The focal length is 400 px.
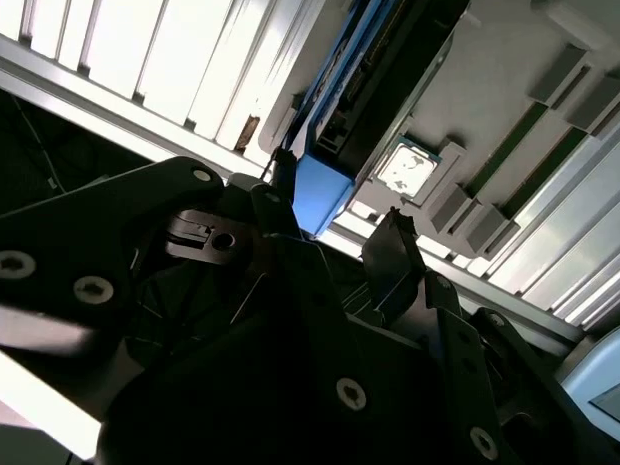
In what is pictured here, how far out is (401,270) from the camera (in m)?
0.126

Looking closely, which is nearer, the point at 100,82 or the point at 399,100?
the point at 399,100

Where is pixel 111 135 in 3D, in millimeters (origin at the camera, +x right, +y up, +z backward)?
(-149, 73, -293)

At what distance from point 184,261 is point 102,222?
0.027 m

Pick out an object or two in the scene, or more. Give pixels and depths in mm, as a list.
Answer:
- disk (321, 199): 143 mm

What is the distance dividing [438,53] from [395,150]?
0.510 ft

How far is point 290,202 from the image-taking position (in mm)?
115

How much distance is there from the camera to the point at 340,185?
14.0 cm

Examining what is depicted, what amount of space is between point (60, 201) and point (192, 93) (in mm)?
227

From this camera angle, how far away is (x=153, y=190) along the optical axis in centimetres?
9.0

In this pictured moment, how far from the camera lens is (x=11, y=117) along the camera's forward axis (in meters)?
1.129

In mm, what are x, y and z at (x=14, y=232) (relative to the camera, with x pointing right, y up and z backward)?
(-49, 0, -65)

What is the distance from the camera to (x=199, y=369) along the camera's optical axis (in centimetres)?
6.5

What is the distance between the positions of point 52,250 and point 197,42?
0.782ft

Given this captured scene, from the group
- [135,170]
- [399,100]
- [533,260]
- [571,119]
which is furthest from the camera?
[533,260]

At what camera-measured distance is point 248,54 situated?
26.6cm

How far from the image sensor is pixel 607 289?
357mm

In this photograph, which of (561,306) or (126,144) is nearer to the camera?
(126,144)
